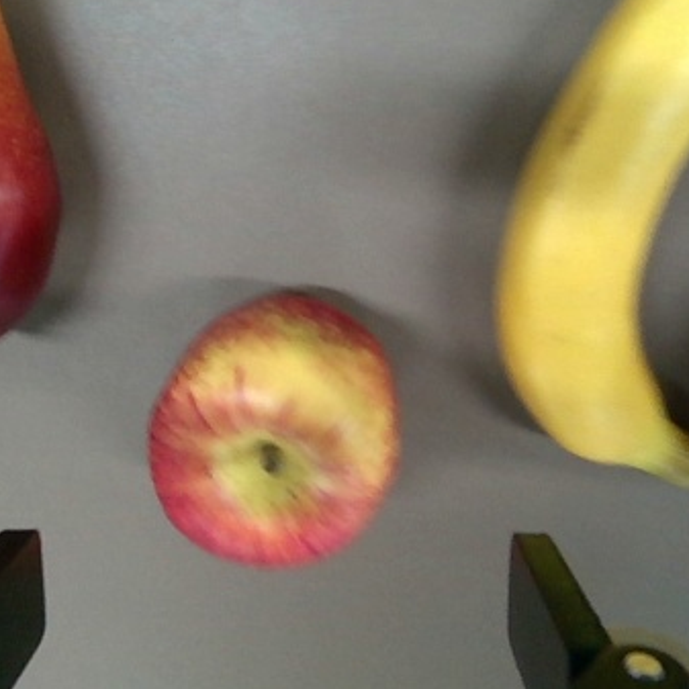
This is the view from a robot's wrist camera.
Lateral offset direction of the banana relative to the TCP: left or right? Right
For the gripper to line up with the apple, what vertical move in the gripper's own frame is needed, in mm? 18 mm up
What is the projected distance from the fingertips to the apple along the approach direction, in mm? 45 mm
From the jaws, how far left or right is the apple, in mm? 3 mm left
